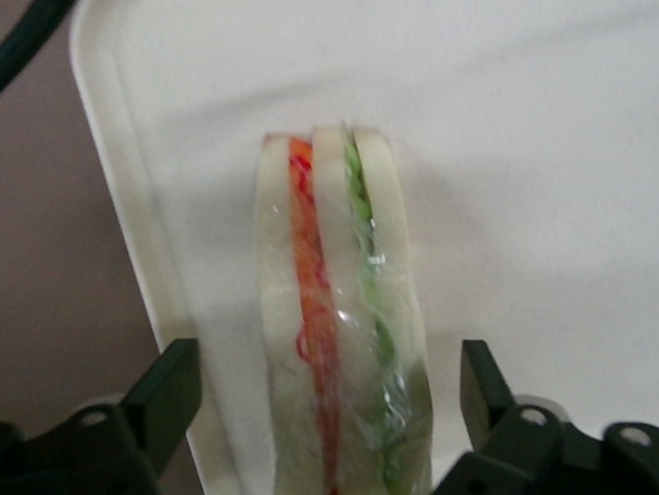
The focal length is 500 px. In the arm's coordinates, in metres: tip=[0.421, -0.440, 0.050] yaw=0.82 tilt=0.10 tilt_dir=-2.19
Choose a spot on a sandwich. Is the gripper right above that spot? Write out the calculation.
Sandwich: pixel (339, 314)
Spot straight below the gripper: (333, 351)
Gap right in the image ≈ 0.005 m
Gap up in the image ≈ 0.021 m
Image right, in the arm's axes = (cos(yaw), sin(yaw)) = (cos(0.82), sin(0.82)) = (0.682, 0.731)
Image up, in the arm's axes = (-sin(yaw), cos(yaw)) = (-0.731, 0.682)
Move = gap right * image right + gap up * image up = 0.005 * (0.682, 0.731) + 0.021 * (-0.731, 0.682) = (-0.012, 0.018) m
New position = tip + move = (0.421, -0.440) + (-0.012, 0.018) = (0.409, -0.422) m
Distance to move = sqrt((-0.012)^2 + 0.018^2) = 0.022 m
Lined up (within 0.02 m)? 0.022 >= 0.02, so no
